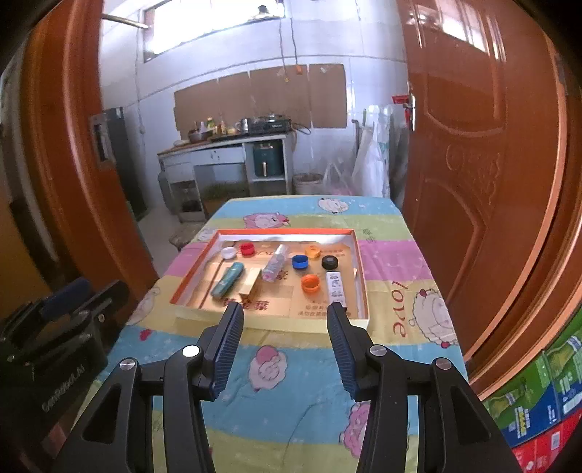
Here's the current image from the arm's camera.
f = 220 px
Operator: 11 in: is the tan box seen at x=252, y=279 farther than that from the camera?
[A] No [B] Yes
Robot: B
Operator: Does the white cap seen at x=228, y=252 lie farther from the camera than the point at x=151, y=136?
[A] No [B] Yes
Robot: A
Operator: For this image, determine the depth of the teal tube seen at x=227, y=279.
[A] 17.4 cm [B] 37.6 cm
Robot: B
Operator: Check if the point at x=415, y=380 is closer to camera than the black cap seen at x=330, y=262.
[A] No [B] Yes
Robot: B
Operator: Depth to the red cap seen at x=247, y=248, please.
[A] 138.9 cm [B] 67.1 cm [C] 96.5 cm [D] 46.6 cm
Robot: D
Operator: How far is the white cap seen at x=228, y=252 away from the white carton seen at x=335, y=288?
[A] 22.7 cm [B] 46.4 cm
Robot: A
